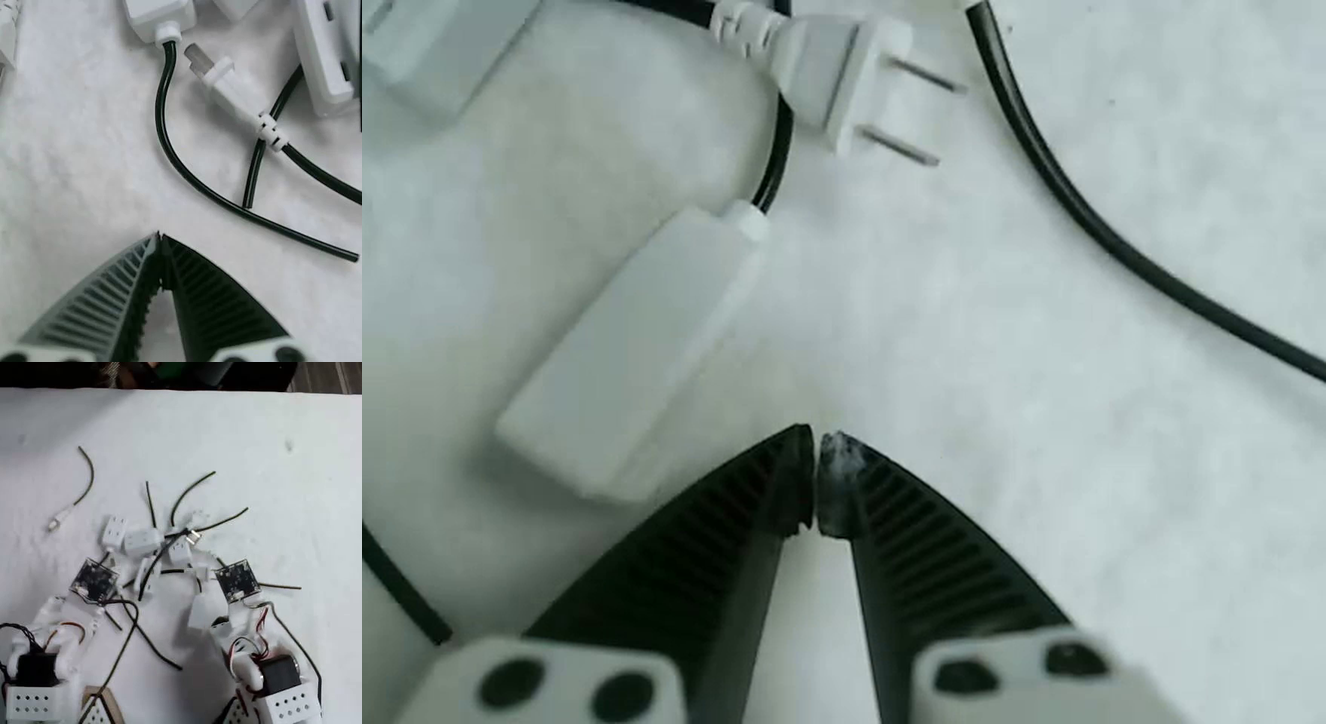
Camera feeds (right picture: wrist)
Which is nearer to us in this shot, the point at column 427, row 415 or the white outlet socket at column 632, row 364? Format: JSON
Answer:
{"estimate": "white outlet socket at column 632, row 364"}
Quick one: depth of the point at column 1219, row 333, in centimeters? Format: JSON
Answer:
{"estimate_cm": 13.9}
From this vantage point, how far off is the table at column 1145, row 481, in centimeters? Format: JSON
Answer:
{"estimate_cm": 13.7}
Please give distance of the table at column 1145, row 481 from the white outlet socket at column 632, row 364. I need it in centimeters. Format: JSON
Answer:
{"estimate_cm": 10.1}
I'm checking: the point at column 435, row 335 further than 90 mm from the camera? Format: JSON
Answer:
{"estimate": true}
